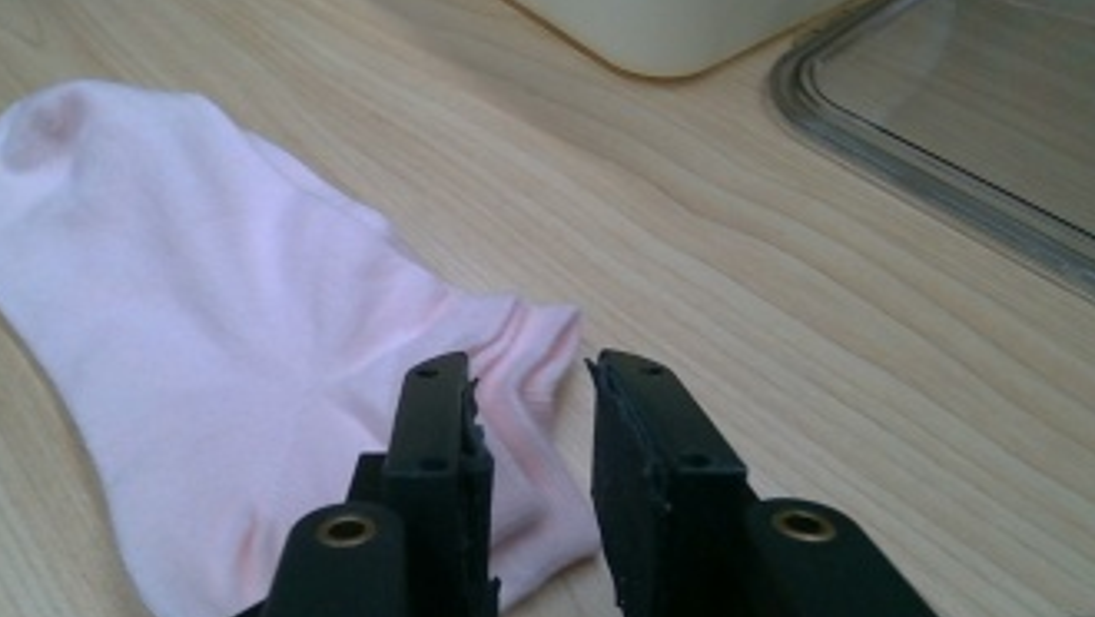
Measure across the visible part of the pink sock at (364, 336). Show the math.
True size ≈ 12.6 cm
Edges: (45, 367), (574, 317)
Apparent size = √((574 − 45)² + (367 − 317)²) = 531 px
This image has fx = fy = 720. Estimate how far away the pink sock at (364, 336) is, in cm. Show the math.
Depth = focal length × true size ÷ apparent size = 720 × 12.6 ÷ 531 = 17.1 cm
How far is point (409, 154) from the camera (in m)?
0.217
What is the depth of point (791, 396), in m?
0.166
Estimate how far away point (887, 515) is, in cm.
14.9
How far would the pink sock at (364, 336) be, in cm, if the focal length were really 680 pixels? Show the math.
Depth = focal length × true size ÷ apparent size = 680 × 12.6 ÷ 531 = 16.1 cm
